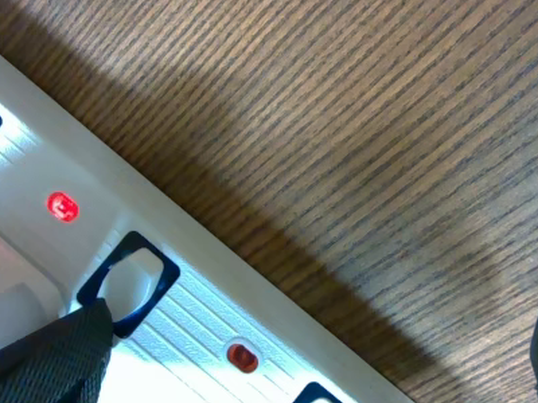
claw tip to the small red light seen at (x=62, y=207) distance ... 65 mm
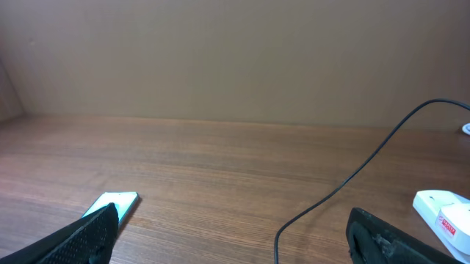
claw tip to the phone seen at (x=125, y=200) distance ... 340 mm
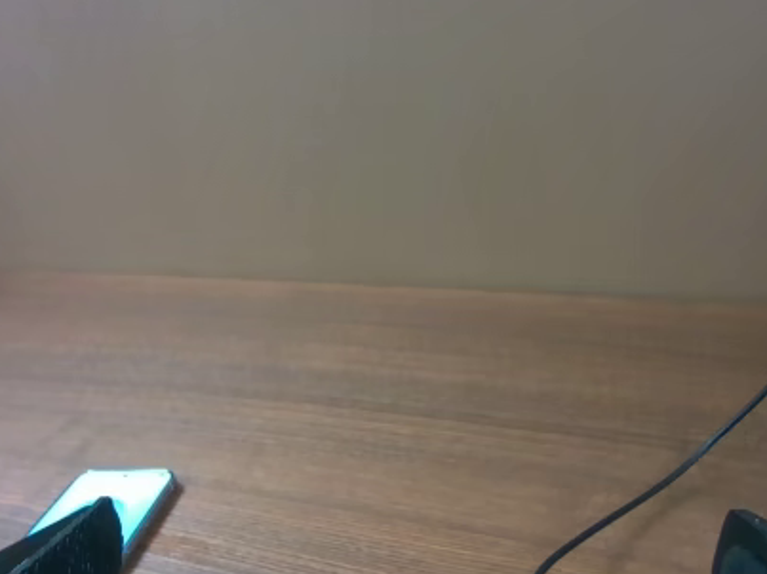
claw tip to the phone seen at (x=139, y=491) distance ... 340 mm
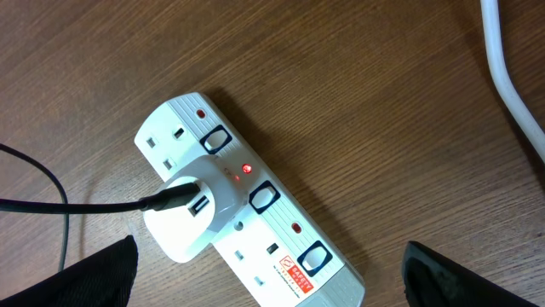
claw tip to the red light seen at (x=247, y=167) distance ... 109 mm
